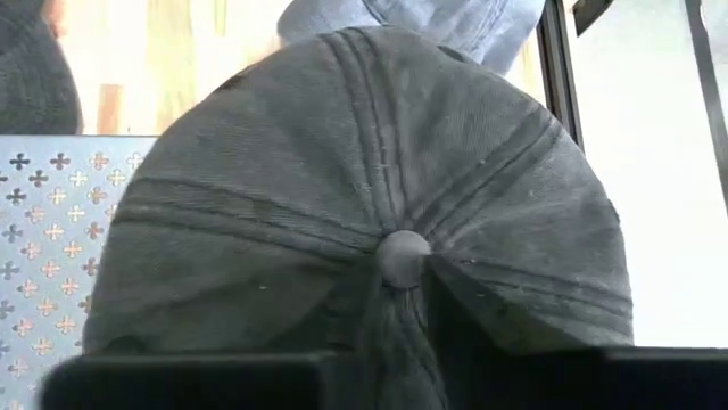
<question>If the grey hat at (x=484, y=27) and the grey cap at (x=365, y=140) were swept rightward together in the camera's view, which of the grey cap at (x=365, y=140) or the grey hat at (x=484, y=27) would be at the back, liable to be bumped from behind?</question>
<answer>The grey cap</answer>
<question>Would swinging the camera right bring the grey hat at (x=484, y=27) closer to the middle of the image?</question>
<answer>Yes</answer>
<question>If the picture loses rows of pixels from its top, does the grey hat at (x=484, y=27) outlast the grey cap at (x=365, y=140)?</question>
<answer>No</answer>
<question>Cutting away the image from the bottom up, is the brim at (x=312, y=17) gone before the grey cap at (x=365, y=140)?</question>
<answer>No</answer>
